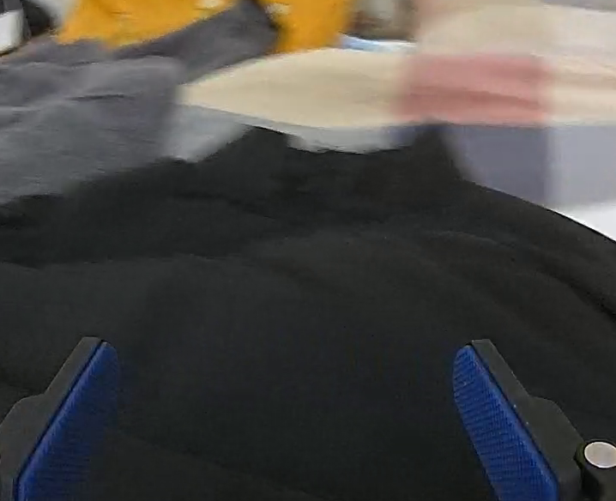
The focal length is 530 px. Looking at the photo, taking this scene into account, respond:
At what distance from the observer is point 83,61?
737 mm

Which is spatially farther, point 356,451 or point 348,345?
point 348,345

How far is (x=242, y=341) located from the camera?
20.8 cm

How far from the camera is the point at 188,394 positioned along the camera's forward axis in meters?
0.200

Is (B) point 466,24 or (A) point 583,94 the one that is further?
(B) point 466,24

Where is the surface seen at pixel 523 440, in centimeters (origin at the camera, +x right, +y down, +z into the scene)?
(3.7, 3.3, 8.2)

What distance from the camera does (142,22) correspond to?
0.913 meters

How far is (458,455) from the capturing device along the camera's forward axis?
0.169m

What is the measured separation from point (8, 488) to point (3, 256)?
347mm

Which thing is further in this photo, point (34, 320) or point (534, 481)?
point (34, 320)

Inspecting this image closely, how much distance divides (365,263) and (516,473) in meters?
0.156

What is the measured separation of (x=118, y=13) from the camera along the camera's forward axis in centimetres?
93.2

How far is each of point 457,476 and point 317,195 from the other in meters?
0.251

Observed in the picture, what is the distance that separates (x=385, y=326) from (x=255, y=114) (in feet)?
1.471

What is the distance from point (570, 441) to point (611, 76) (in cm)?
65.2

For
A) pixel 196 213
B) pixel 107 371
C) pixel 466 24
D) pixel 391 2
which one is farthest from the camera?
pixel 391 2

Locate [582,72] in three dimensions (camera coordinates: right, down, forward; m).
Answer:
(0.357, -0.220, 0.586)

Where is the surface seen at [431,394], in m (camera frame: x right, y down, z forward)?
(0.045, 0.053, 0.185)

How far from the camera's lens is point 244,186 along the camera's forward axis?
0.393m

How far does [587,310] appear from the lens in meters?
0.212

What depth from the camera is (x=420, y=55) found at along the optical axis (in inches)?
24.42

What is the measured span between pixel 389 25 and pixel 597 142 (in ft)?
1.927

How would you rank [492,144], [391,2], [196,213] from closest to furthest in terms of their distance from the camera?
[196,213] → [492,144] → [391,2]
